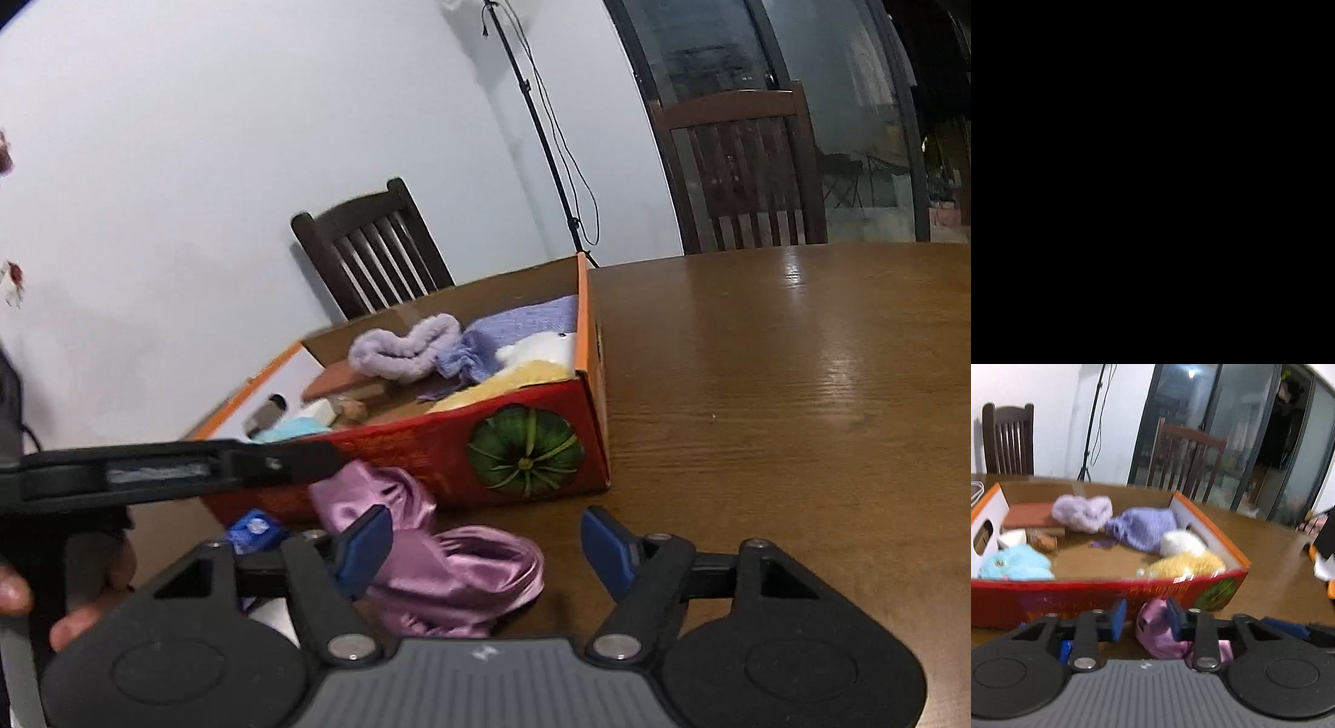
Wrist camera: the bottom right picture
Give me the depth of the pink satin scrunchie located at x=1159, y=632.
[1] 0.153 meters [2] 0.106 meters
1
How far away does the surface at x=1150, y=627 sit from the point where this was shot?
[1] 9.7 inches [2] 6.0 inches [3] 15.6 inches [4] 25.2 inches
2
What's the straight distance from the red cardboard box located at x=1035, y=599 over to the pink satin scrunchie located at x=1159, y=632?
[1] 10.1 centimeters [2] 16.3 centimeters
1
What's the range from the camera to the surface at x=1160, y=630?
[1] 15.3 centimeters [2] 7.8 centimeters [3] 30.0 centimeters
1
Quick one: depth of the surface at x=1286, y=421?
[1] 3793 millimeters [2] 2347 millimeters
2
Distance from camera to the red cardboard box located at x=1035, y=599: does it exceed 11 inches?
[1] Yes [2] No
2
